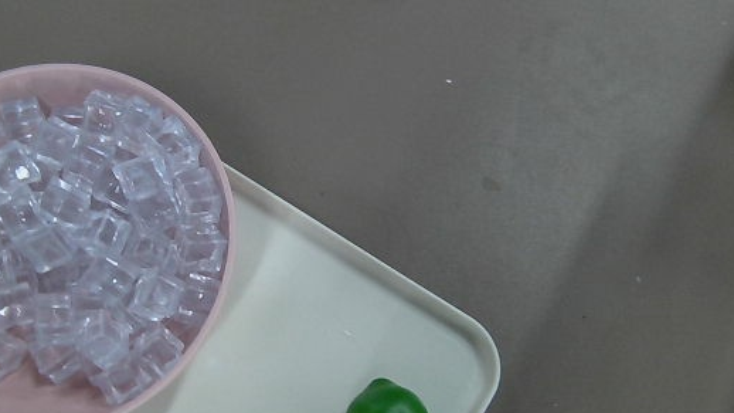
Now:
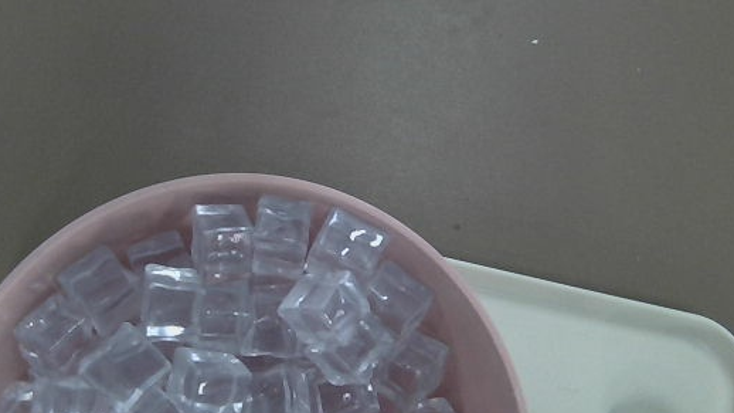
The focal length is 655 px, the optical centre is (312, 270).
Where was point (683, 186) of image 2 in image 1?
[520, 226]
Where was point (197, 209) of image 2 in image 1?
[96, 91]
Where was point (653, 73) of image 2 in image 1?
[537, 133]
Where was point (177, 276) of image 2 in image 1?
[67, 128]
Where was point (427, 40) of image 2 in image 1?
[363, 55]
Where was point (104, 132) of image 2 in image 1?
[108, 50]
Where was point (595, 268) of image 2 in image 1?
[416, 261]
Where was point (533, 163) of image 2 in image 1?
[403, 168]
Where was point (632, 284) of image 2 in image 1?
[440, 283]
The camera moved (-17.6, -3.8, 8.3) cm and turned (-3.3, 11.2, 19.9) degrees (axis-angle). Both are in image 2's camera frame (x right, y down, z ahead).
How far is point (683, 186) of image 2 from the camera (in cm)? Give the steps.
Same point in image 1: (520, 226)
Lens distortion: small
Without the rotation = (520, 226) rotated by (3.3, -11.2, -19.9) degrees = (357, 146)
Parallax in x = 357 − 683 = -326 px
Pixels from centre = 357 − 312 = 45 px
Depth = (focal length × move right − pixels from centre × move ahead) ÷ parallax = (655 × (-17.6) − 45 × 8.3) ÷ (-326) = (-11528 − 373.5) ÷ (-326) = -11901.5 ÷ (-326) = 36.5 cm
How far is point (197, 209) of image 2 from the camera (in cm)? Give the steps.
Same point in image 1: (96, 91)
Lens distortion: small
Without the rotation = (96, 91) rotated by (3.3, -11.2, -19.9) degrees = (-123, 149)
Parallax in x = -123 − 197 = -320 px
Pixels from centre = -123 − 312 = -435 px
Depth = (focal length × move right − pixels from centre × move ahead) ÷ parallax = (655 × (-17.6) − (-435) × 8.3) ÷ (-320) = (-11528 − (-3610.5)) ÷ (-320) = -7917.5 ÷ (-320) = 24.7 cm
